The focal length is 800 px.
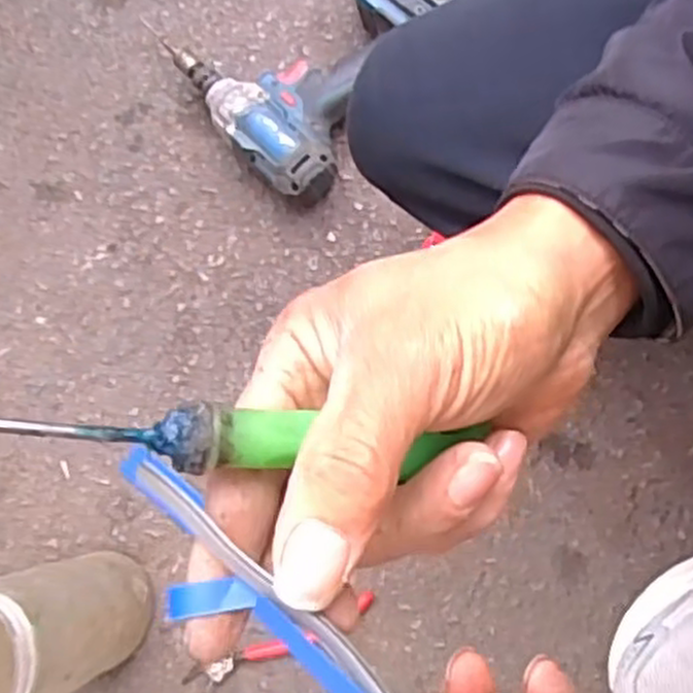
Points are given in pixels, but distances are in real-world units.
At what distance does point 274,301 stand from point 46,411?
0.681ft

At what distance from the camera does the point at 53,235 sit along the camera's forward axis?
72.0 cm

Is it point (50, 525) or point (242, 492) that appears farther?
point (50, 525)

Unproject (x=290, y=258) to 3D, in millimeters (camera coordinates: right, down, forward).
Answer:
(-47, -77, 696)

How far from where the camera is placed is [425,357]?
211 mm

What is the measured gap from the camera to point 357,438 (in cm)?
20.6

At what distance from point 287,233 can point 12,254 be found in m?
0.241

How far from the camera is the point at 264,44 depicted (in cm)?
72.3

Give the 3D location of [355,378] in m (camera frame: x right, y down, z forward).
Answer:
(0.003, 0.008, 0.213)

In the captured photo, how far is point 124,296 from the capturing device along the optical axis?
709mm

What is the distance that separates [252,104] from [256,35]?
11.0 centimetres

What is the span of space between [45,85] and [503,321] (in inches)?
25.74

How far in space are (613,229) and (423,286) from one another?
0.218 ft

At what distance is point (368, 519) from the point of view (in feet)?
0.677

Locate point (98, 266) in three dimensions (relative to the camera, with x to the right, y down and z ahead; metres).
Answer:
(-0.214, -0.072, 0.714)

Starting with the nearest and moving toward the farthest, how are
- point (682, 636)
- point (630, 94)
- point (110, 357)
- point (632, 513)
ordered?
point (630, 94), point (682, 636), point (632, 513), point (110, 357)

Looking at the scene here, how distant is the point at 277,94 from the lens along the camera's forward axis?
66.5 centimetres

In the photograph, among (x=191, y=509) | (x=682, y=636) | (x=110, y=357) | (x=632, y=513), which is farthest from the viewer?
(x=110, y=357)

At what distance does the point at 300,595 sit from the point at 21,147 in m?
0.644

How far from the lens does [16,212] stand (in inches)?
28.51

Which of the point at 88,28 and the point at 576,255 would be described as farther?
the point at 88,28

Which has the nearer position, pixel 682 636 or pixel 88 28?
pixel 682 636

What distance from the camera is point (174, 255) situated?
70.8 centimetres
